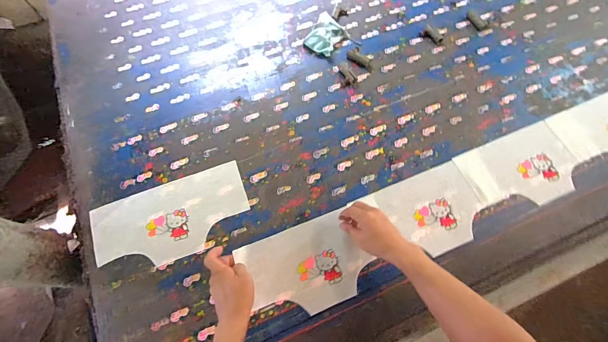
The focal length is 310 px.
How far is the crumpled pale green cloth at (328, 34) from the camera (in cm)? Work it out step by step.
Endpoints: (337, 22), (310, 50)
True size ≈ 10.4 cm
Size in pixels = √((337 − 310)² + (50 − 22)²) = 39 px
Distance from the camera = focal length × true size / size in pixels = 310 × 10.4 / 39 = 82.7 cm
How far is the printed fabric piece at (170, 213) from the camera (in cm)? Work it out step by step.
Endpoints: (93, 249), (247, 197)
True size ≈ 34.3 cm
Size in pixels = √((247 − 93)² + (249 − 197)²) = 163 px
Distance from the camera = focal length × true size / size in pixels = 310 × 34.3 / 163 = 65.2 cm
